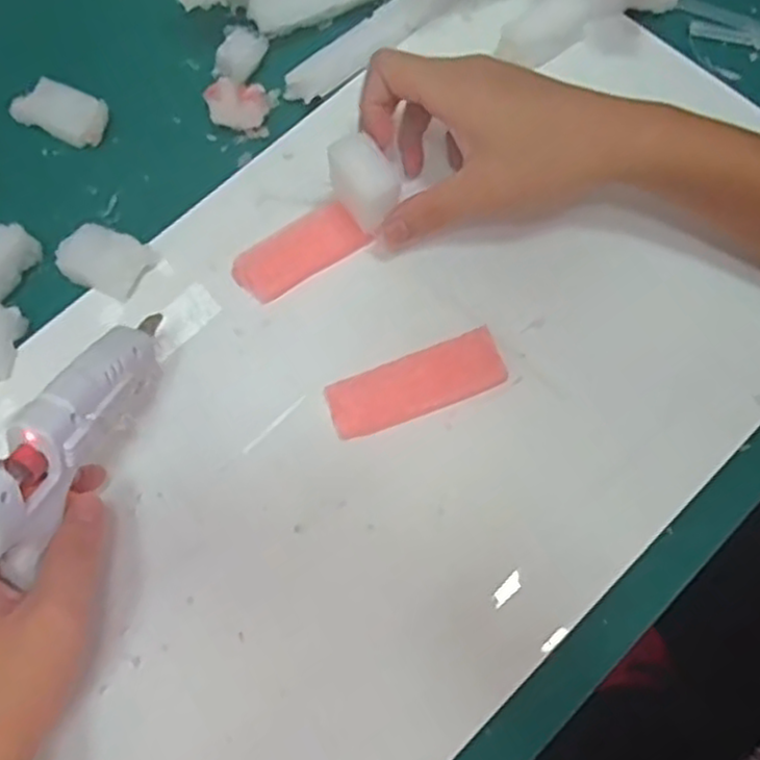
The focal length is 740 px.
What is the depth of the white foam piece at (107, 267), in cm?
40.7
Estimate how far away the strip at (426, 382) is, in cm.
37.7
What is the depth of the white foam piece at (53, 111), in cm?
45.6
